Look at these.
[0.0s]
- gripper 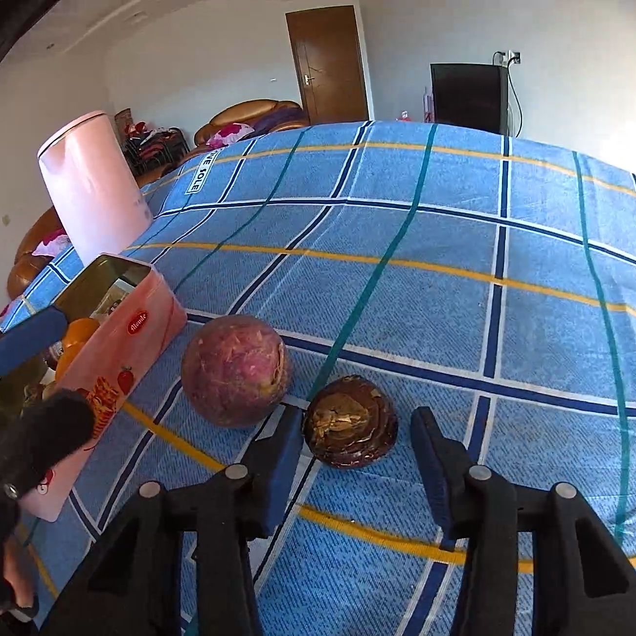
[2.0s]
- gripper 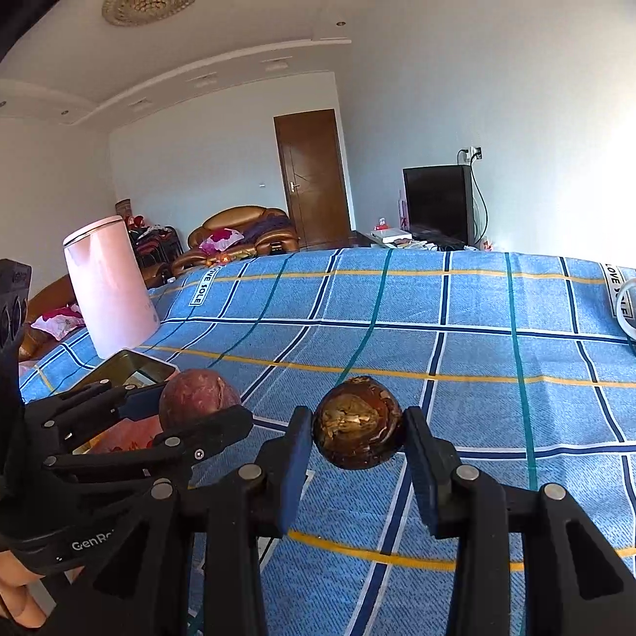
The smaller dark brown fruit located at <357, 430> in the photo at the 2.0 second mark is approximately 3.6 centimeters in width.
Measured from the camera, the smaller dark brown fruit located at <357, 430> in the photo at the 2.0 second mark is 10.5 centimeters away.
